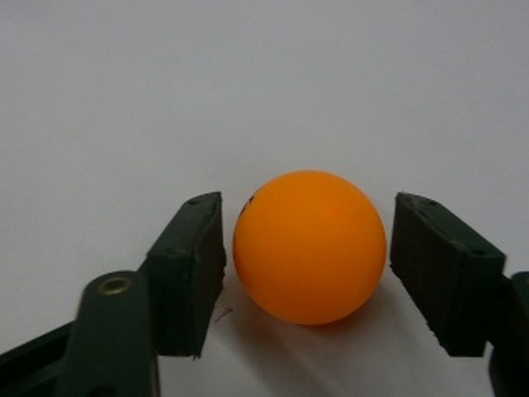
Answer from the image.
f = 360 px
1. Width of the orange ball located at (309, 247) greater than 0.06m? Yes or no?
No.
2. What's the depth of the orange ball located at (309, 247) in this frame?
Roughly 0.076m.
